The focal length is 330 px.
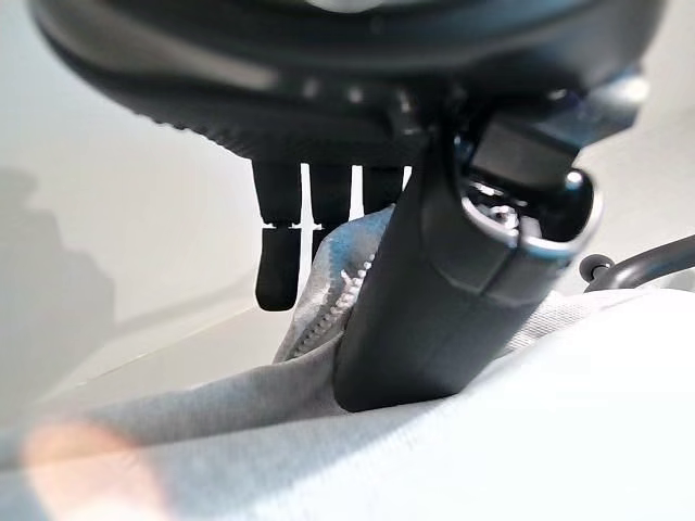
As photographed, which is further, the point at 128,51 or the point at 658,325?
the point at 658,325

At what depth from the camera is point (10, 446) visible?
6.8 centimetres

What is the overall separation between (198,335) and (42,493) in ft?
1.47

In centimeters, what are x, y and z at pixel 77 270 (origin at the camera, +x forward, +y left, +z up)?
(36.0, 31.2, 0.3)

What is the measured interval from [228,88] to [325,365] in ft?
0.21

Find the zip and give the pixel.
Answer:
(342, 300)

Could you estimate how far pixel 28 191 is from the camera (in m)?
0.31

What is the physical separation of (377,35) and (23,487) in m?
0.10

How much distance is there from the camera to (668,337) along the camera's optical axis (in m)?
0.10

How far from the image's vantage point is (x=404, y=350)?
74 millimetres

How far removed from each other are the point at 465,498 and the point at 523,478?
0.01m

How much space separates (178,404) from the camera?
0.08 m

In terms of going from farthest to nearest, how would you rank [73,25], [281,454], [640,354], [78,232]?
1. [78,232]
2. [640,354]
3. [281,454]
4. [73,25]

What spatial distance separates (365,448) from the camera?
6.8cm

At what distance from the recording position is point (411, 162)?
3.04 inches

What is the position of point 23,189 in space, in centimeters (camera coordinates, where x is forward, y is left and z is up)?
(30.3, 31.7, 7.8)

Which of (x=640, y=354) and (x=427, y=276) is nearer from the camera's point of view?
(x=427, y=276)

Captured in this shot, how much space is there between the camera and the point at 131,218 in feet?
1.20
